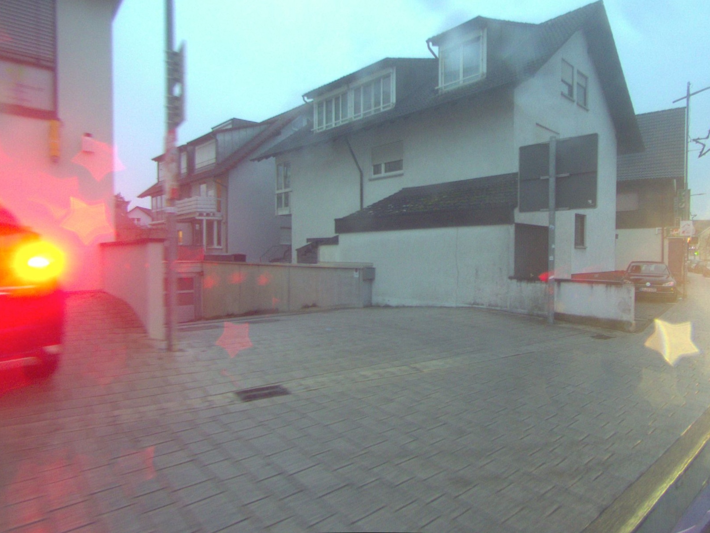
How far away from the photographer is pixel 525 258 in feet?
37.7

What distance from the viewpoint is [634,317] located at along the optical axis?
1056 centimetres

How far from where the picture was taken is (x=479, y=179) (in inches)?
565

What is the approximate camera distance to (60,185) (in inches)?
359

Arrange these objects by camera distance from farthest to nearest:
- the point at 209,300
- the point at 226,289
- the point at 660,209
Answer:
the point at 660,209 → the point at 209,300 → the point at 226,289

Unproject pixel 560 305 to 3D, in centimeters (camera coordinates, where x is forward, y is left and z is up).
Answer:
(990, -470, -86)

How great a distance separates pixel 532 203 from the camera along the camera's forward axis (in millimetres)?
10009

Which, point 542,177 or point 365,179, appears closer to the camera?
point 542,177

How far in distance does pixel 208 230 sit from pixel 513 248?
75.7 ft

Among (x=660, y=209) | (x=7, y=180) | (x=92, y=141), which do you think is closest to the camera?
(x=7, y=180)

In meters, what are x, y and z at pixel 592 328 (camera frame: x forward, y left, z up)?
(9.06, -4.98, -1.24)

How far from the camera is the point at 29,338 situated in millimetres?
4023

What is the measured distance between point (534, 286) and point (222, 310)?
15.3 metres

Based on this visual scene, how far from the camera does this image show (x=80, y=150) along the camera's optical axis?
30.5 ft

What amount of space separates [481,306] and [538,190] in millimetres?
3142

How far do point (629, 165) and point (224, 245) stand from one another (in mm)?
26377

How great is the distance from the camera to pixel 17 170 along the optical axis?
870 cm

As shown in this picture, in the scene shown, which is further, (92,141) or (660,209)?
(660,209)

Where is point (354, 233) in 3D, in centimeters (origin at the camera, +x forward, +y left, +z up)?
(1468, 2, 106)

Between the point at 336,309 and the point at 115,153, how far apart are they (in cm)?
659

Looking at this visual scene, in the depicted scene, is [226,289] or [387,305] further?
[226,289]

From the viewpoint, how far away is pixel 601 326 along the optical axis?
9.20 metres

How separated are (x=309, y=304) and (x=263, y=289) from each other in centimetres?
323
